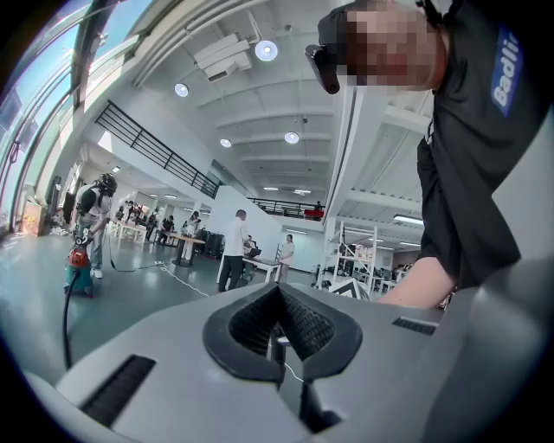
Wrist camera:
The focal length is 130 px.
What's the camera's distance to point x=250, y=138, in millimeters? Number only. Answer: 6228
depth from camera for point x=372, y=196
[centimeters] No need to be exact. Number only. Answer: 250
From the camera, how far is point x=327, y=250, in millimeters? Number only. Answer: 3805
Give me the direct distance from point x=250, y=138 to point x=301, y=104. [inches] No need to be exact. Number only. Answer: 126
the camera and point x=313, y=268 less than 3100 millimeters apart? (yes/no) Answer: No.
